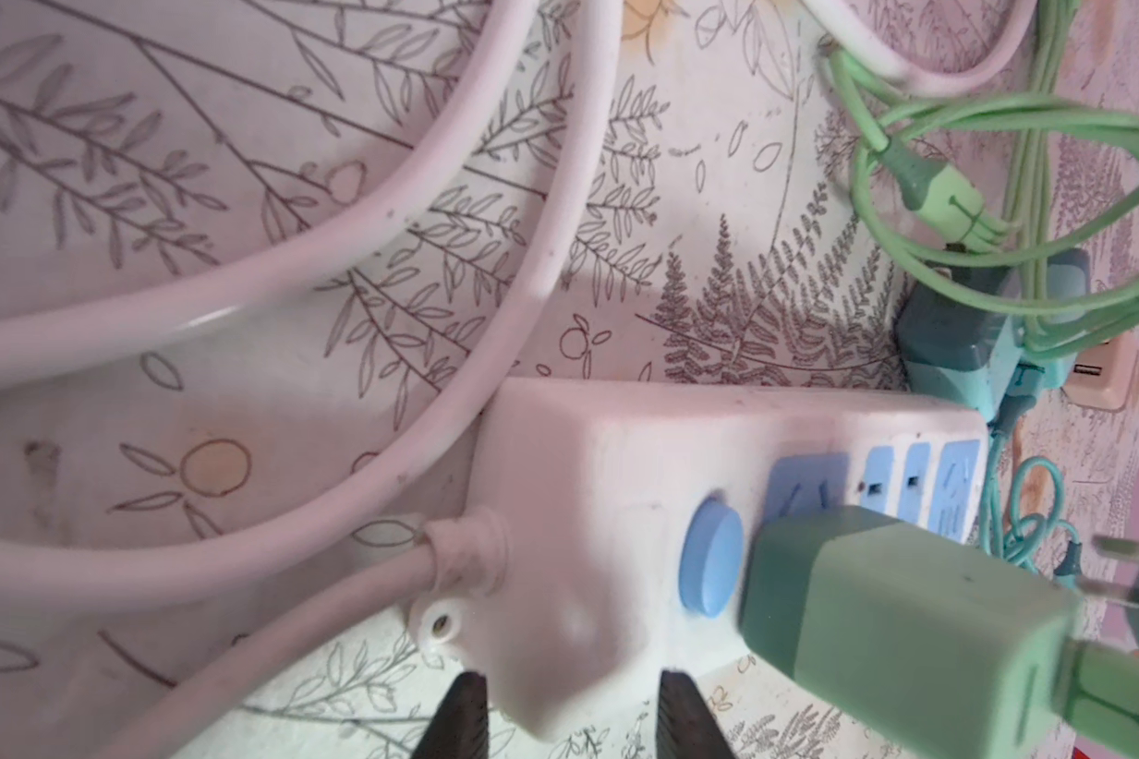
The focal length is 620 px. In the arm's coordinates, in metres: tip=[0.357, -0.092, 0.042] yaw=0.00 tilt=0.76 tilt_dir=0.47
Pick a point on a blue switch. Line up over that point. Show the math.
Blue switch: pixel (708, 558)
Going straight down, the gripper lands at: (579, 694)
Offset right in the picture: about 0.026 m
Offset up in the picture: about 0.013 m
Picture right, in the arm's axes = (cos(yaw), sin(yaw)) = (cos(0.00), sin(0.00)) = (1.000, 0.000)
Picture up, in the arm's axes = (-sin(yaw), cos(yaw)) = (0.000, 1.000)
Move = offset right * picture right + offset up * picture up = 0.026 * (1.000, 0.000) + 0.013 * (0.000, 1.000) = (0.026, 0.013) m
New position = tip + move = (0.357, -0.092) + (0.026, 0.013) = (0.383, -0.079) m
Distance to move = sqrt(0.026^2 + 0.013^2) = 0.029 m
Already lined up (within 0.02 m)? 0.029 >= 0.02, so no
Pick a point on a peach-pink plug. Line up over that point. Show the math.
Peach-pink plug: pixel (1102, 374)
Going straight down, the gripper lands at: (579, 694)
Offset right in the picture: about 0.379 m
Offset up in the picture: about -0.004 m
Picture right, in the arm's axes = (cos(yaw), sin(yaw)) = (cos(0.00), sin(0.00)) = (1.000, 0.000)
Picture up, in the arm's axes = (-sin(yaw), cos(yaw)) = (0.000, 1.000)
Move = offset right * picture right + offset up * picture up = 0.379 * (1.000, 0.000) + (-0.004) * (0.000, 1.000) = (0.379, -0.004) m
New position = tip + move = (0.357, -0.092) + (0.379, -0.004) = (0.736, -0.096) m
Distance to move = sqrt(0.379^2 + (-0.004)^2) = 0.379 m
Already lined up (within 0.02 m)? 0.379 >= 0.02, so no
